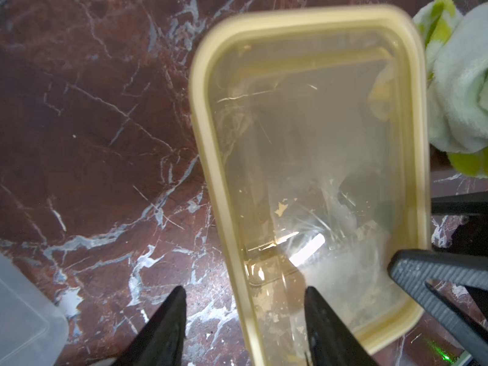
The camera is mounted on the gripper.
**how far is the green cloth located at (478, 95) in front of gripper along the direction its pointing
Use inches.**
3.7 inches.

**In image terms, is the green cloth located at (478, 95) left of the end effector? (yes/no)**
No.

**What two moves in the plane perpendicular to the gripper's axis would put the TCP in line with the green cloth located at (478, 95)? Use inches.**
Right 6.5 inches / up 2.9 inches.

